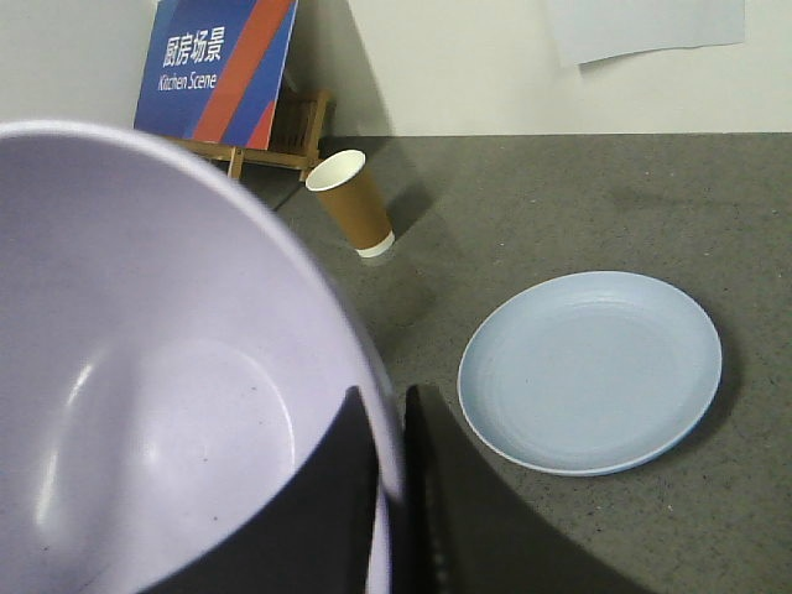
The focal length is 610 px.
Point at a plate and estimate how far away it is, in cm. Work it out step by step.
Position in the image: (592, 370)
Edge pixels: (459, 373), (719, 373)
Size in pixels = 719 − 459 = 260 px
True size ≈ 21.9 cm
Depth = focal length × true size / size in pixels = 610 × 21.9 / 260 = 51.4 cm
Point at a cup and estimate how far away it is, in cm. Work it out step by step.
Position in the image: (342, 182)
Edge pixels: (327, 159), (391, 242)
Size in pixels = √((391 − 327)² + (242 − 159)²) = 105 px
True size ≈ 14.6 cm
Depth = focal length × true size / size in pixels = 610 × 14.6 / 105 = 84.8 cm
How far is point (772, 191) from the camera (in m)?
0.637
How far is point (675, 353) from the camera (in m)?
0.528
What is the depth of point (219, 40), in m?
1.067
